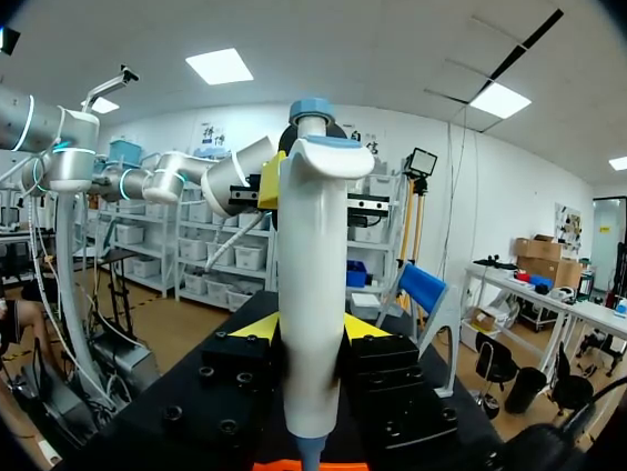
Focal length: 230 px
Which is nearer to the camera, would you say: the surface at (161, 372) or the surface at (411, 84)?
the surface at (161, 372)

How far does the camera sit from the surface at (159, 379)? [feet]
roughly 1.1ft

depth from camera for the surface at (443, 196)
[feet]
roughly 8.4ft

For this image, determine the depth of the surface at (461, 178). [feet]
roughly 8.4ft

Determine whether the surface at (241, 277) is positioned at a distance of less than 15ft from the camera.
yes

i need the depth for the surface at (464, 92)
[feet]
roughly 5.8ft

